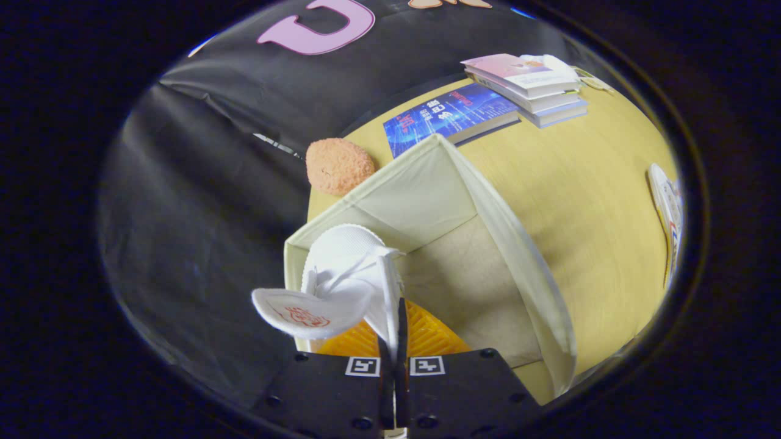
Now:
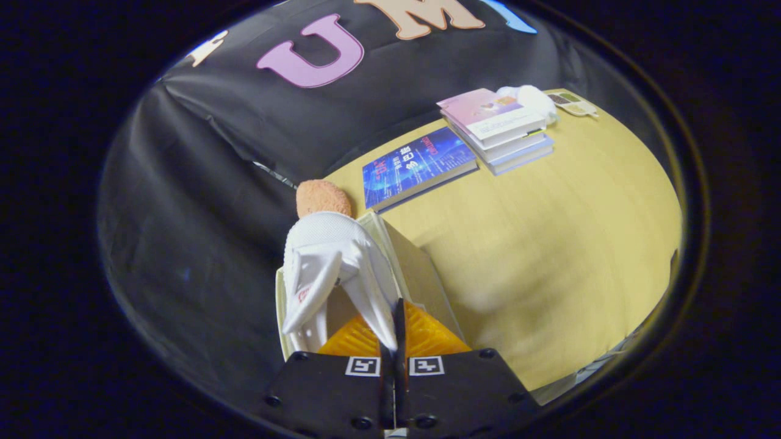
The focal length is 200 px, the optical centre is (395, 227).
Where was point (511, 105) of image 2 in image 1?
[540, 68]
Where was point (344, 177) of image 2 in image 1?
[361, 138]
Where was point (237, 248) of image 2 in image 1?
[238, 227]
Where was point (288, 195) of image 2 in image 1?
[296, 165]
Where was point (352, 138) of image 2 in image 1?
[365, 101]
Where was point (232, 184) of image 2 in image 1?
[231, 158]
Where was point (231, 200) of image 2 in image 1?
[231, 175]
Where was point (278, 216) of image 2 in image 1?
[284, 187]
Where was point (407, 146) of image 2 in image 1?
[434, 100]
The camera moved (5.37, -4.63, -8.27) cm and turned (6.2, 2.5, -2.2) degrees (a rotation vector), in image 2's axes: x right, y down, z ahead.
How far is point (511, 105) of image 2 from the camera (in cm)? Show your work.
Match in image 1: (540, 68)
Lens distortion: too large to triangulate
Depth by eye ≈ 30.9 cm
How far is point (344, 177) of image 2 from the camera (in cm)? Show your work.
Match in image 1: (361, 138)
Lens distortion: too large to triangulate
Depth by eye ≈ 60.6 cm
